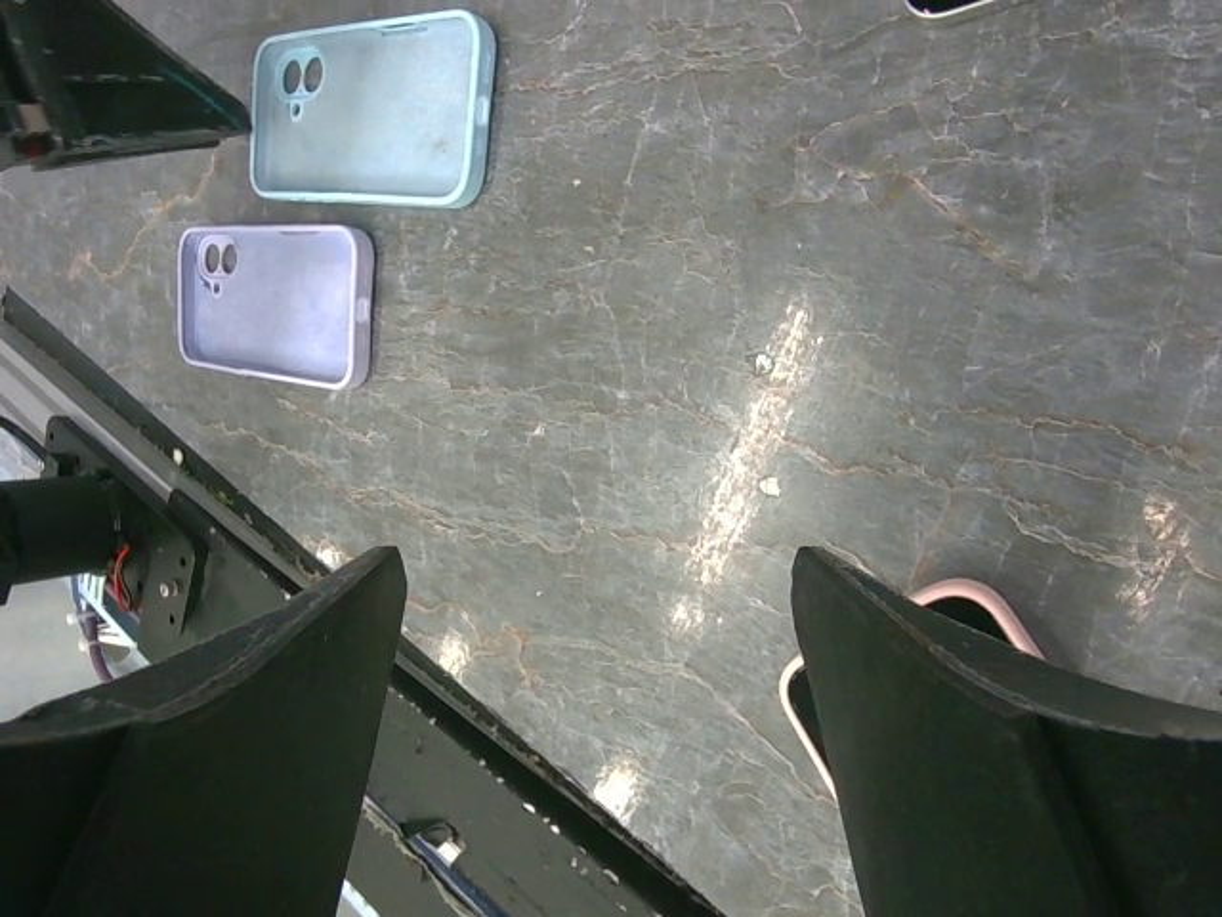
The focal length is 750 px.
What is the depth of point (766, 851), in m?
0.26
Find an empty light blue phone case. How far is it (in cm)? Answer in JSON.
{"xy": [373, 107], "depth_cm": 34.0}
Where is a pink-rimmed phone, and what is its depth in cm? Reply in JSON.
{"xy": [793, 690], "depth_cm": 23.8}
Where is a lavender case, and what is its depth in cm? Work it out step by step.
Location: (273, 302)
Edges: (275, 226), (275, 381)
Size in the image = 381 − 226 = 155 px
True size ≈ 7.9 cm
Depth = focal length × true size / size in the image = 750 × 7.9 / 155 = 38.2 cm
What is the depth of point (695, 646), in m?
0.27
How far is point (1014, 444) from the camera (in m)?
0.21
